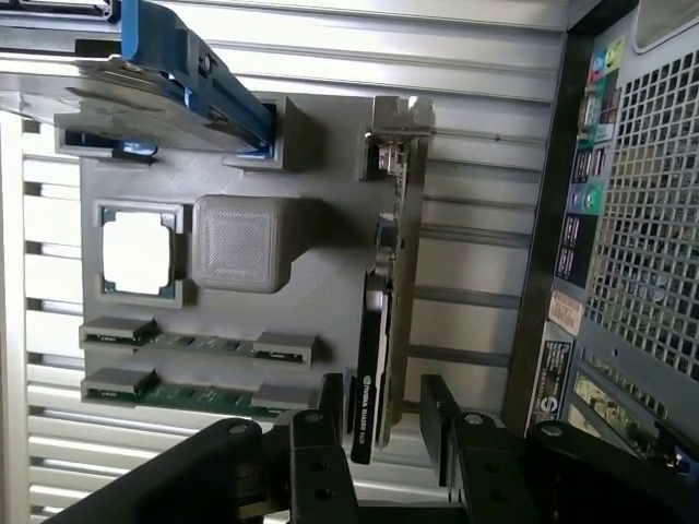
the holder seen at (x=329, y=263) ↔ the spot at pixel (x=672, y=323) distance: 17.6 centimeters
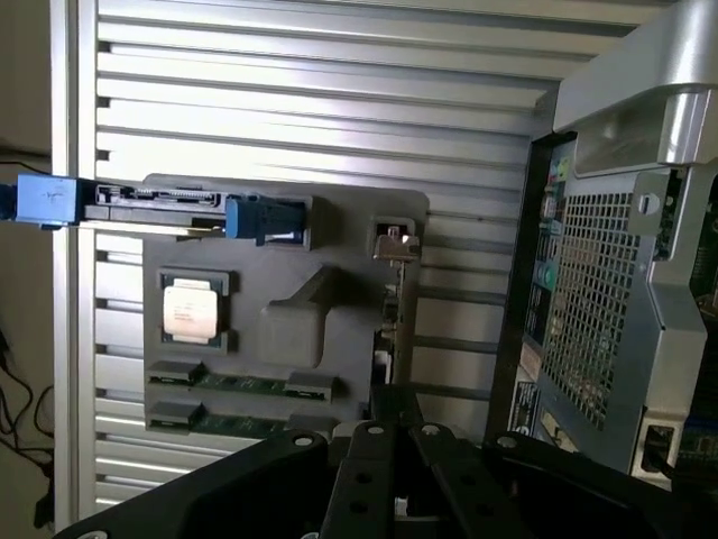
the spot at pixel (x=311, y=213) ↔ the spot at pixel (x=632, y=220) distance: 18.6 centimeters
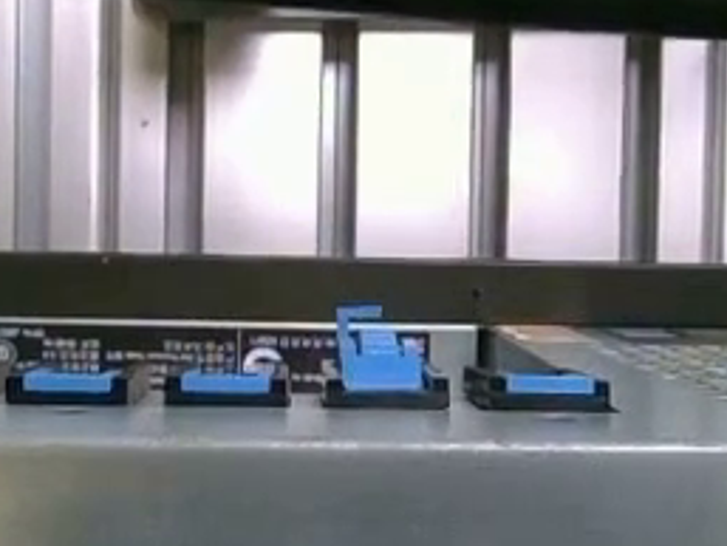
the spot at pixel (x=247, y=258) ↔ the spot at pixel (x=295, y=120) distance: 4.0 centimeters
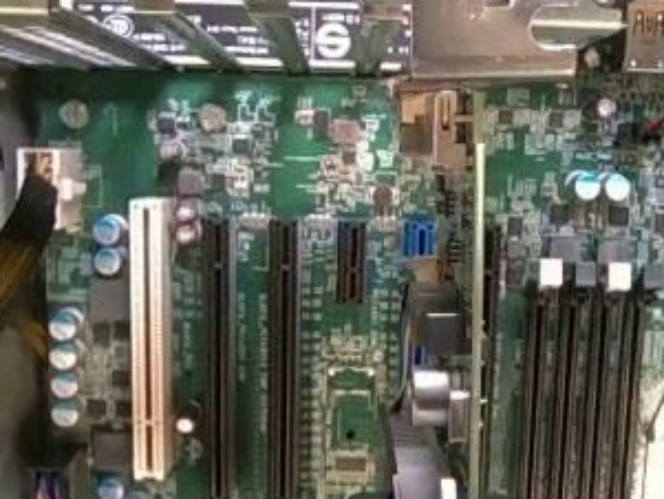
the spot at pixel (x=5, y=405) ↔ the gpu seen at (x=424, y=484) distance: 16.3 centimeters
